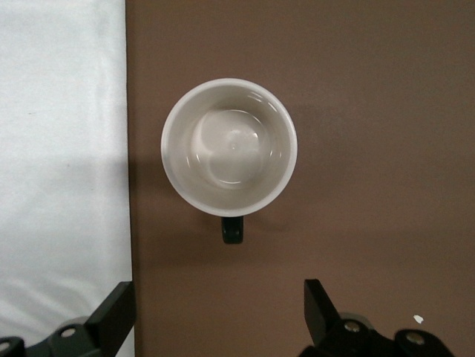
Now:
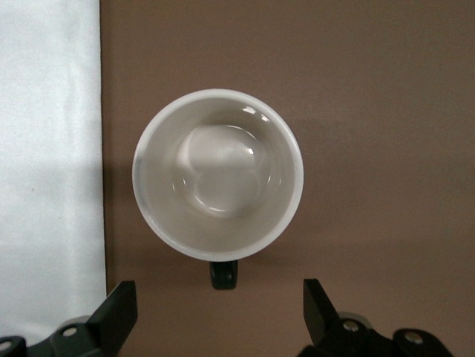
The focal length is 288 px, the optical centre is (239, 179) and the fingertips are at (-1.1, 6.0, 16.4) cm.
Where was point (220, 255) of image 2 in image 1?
[230, 212]
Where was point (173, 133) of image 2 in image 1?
[189, 117]
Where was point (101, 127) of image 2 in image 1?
[127, 111]
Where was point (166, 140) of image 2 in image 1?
[184, 124]
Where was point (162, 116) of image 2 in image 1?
[182, 103]
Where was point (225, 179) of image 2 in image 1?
[232, 156]
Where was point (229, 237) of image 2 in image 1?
[236, 201]
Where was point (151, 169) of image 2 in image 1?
[172, 148]
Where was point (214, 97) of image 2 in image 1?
[223, 85]
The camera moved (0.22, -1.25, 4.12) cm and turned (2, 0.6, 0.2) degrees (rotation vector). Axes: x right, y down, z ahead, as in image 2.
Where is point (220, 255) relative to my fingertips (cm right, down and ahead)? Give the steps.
In image 1: (230, 212)
Lens distortion: small
Without the rotation = (230, 212) rotated by (-2, -0.6, -0.2) degrees = (227, 222)
Shift in y = 222 - 255 = -33 px
Pixels from centre = 222 - 179 = 43 px
Depth = (focal length × move down - pixels from centre × move ahead) / shift = (288 × (-1.25) - 43 × 4.12) / (-33) = (-360 - 177.16) / (-33) = -537.16 / (-33) = 16.3 cm
Right of the camera = (x - centre x) × depth / focal length = (220 - 239) × 16.3 / 288 = -1.1 cm
Down from the camera = (y - centre y) × depth / focal length = (255 - 179) × 16.3 / 288 = 4.3 cm
From the fingertips = (right, down, depth) - fingertips = (-1.1, 4.3, 16.3) - (-1.1, 6.0, 16.4) = (0.0, -1.7, -0.1) cm
Is that point where the fingertips would close? maybe
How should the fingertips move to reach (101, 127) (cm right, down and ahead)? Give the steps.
In image 1: (127, 111)
Lens distortion: small
Without the rotation = (127, 111) rotated by (-2, -0.6, -0.2) degrees = (124, 122)
Shift in x = 124 - 101 = 23 px
Pixels from centre = 124 - 239 = -115 px
Depth = (focal length × move right - pixels from centre × move ahead) / shift = (288 × 0.22 - (-115) × 4.12) / 23 = (63.36 - (-473.8)) / 23 = 537.16 / 23 = 23.4 cm
Right of the camera = (x - centre x) × depth / focal length = (101 - 239) × 23.4 / 288 = -11.2 cm
Down from the camera = (y - centre y) × depth / focal length = (127 - 179) × 23.4 / 288 = -4.2 cm
From the fingertips = (right, down, depth) - fingertips = (-11.2, -4.2, 23.4) - (-1.1, 6.0, 16.4) = (-10.1, -10.2, 7.0) cm
Is that point where the fingertips would close? no
